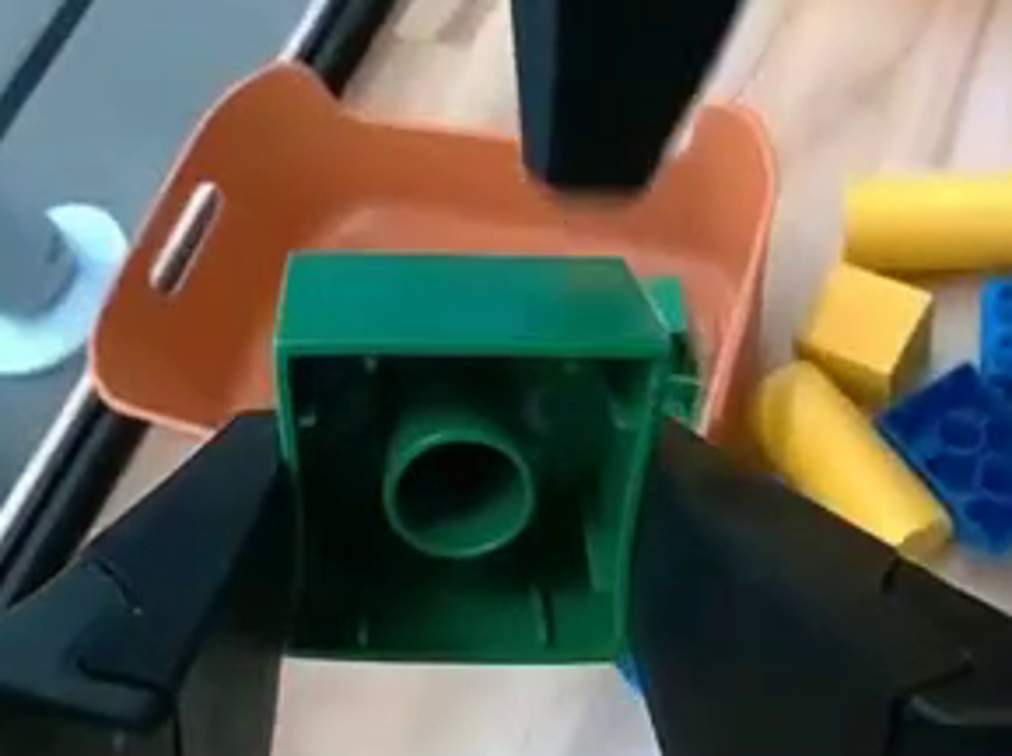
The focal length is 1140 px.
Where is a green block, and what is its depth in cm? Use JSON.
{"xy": [470, 369], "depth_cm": 10.1}
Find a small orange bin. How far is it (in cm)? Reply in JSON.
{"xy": [299, 176], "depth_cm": 44.7}
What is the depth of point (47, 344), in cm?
163.3
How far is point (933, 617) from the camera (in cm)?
6.6
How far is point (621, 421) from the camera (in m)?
0.097
